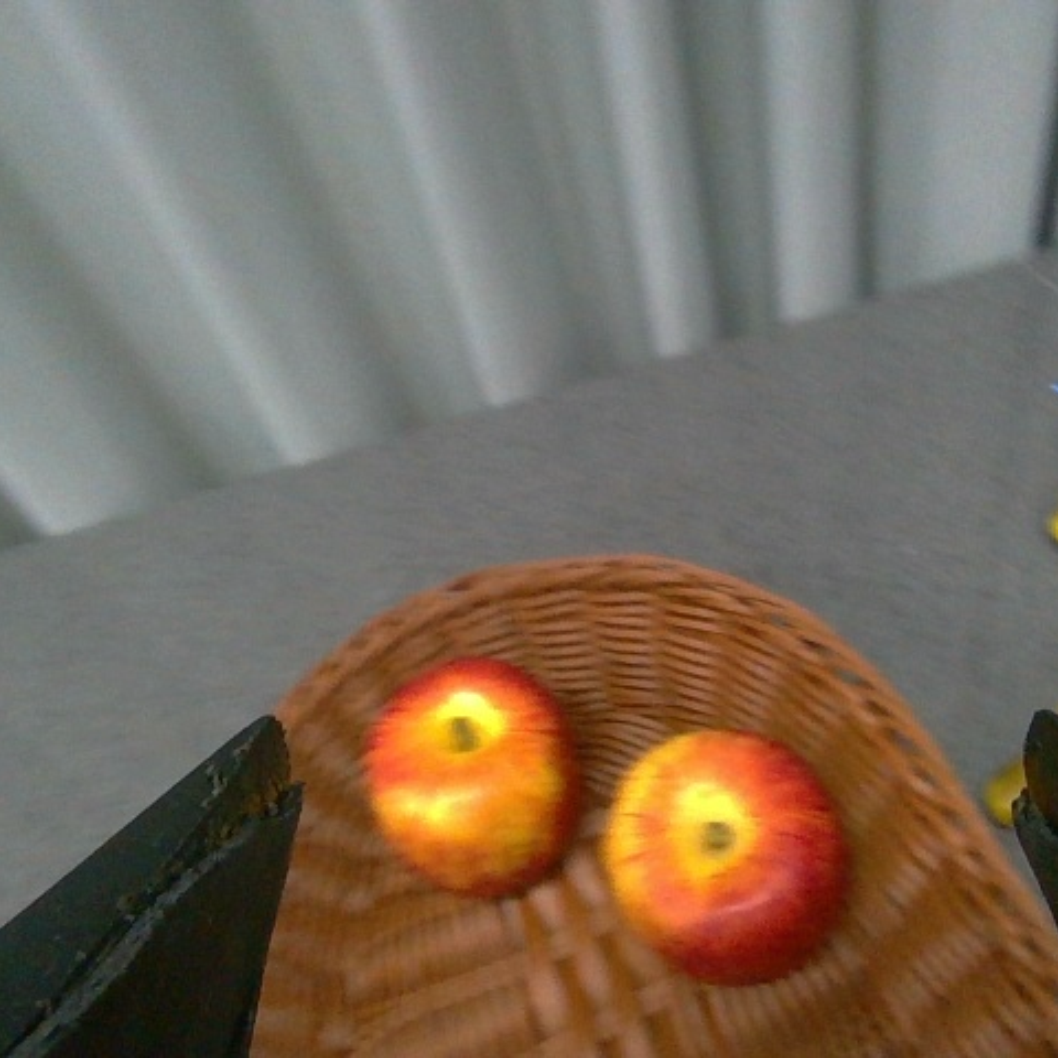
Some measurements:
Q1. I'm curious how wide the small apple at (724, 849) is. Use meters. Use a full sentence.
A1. A gripper closing on the small apple at (724, 849) needs an opening of about 0.065 m.

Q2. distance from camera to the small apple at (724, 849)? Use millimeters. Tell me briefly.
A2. The small apple at (724, 849) sits 239 mm from the camera.

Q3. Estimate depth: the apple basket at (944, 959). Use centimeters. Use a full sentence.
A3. Measured from the camera, the apple basket at (944, 959) is 23.3 cm away.

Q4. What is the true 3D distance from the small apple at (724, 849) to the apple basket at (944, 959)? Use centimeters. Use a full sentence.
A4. The actual distance between the small apple at (724, 849) and the apple basket at (944, 959) is close to 6.5 cm.

